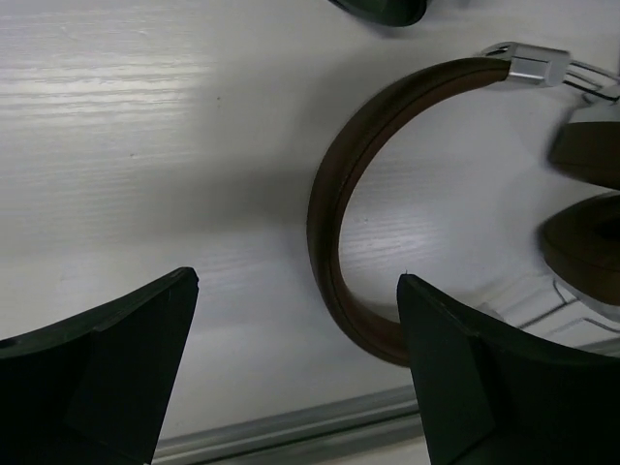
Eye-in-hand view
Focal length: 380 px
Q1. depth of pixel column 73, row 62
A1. 155 mm.

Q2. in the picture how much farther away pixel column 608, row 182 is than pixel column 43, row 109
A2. 27 mm.

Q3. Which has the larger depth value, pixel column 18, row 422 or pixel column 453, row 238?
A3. Pixel column 453, row 238.

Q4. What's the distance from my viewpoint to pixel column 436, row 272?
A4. 228 mm.

